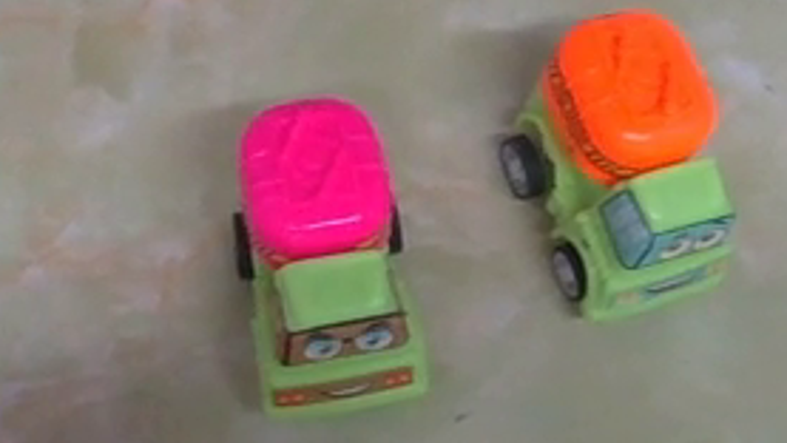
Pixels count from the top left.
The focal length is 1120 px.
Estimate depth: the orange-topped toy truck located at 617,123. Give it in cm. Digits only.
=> 19.3
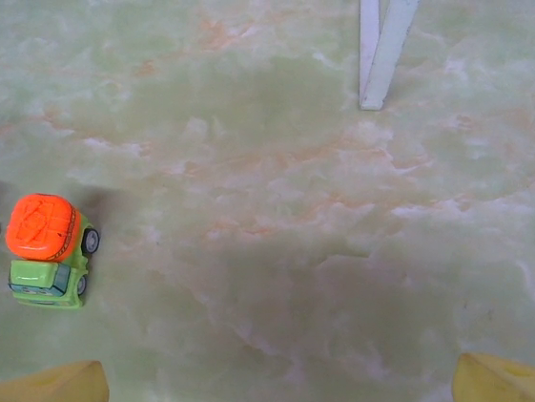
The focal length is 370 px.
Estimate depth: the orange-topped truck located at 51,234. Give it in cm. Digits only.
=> 16.0
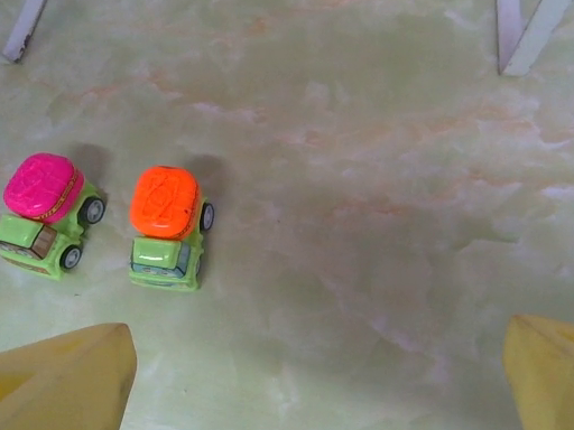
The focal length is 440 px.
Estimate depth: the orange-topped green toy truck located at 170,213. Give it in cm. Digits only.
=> 17.4
